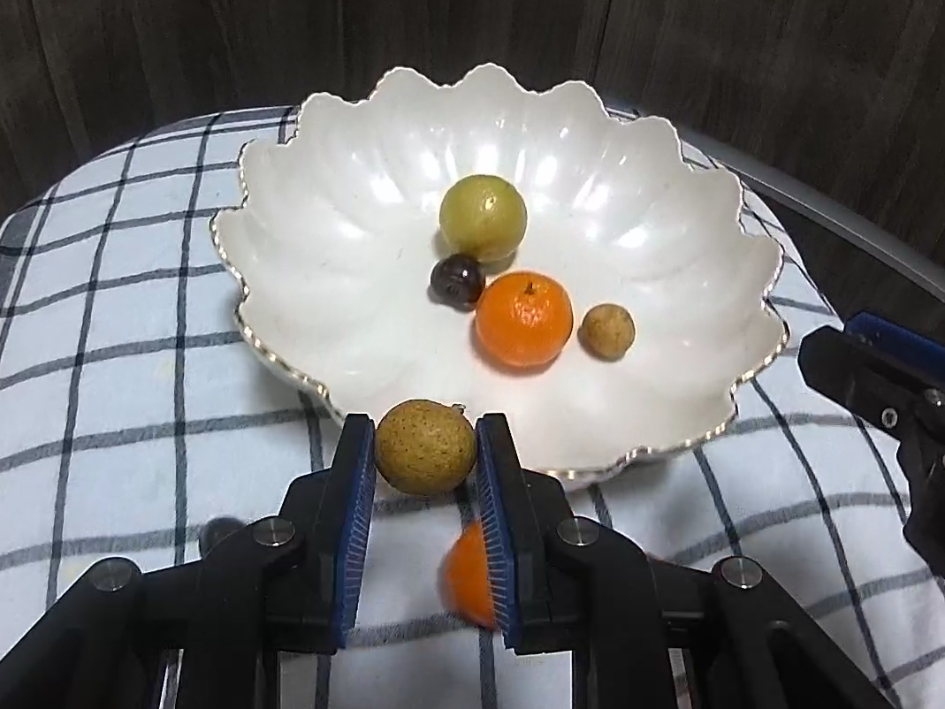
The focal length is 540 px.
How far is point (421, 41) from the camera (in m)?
0.678
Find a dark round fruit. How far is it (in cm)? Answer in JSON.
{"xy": [457, 278], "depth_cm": 27.0}
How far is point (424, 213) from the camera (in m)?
0.334
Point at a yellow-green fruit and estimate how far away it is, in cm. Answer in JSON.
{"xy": [422, 438], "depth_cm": 10.8}
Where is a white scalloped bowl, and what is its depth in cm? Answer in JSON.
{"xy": [330, 247], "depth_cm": 29.9}
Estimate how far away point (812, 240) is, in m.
0.522
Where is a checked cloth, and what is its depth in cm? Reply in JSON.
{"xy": [109, 415], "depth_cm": 22.8}
